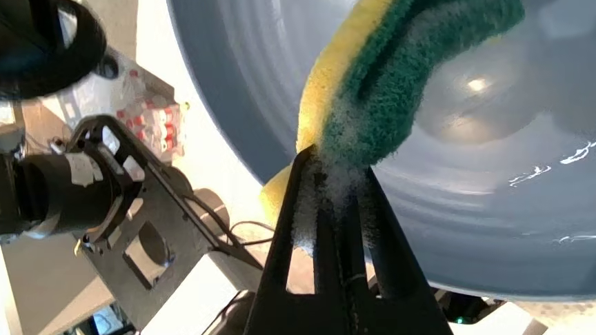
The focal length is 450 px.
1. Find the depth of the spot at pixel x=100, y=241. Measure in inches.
19.6 in
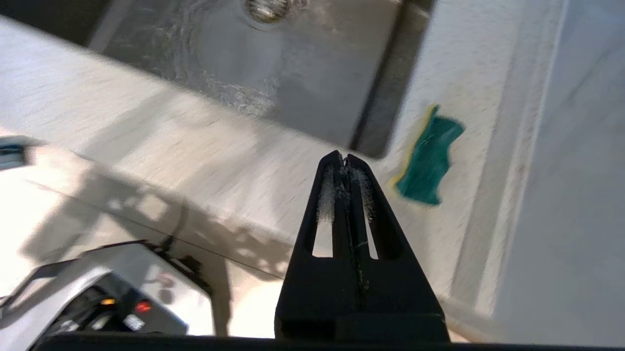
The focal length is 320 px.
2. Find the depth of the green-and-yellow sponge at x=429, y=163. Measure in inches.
12.4 in
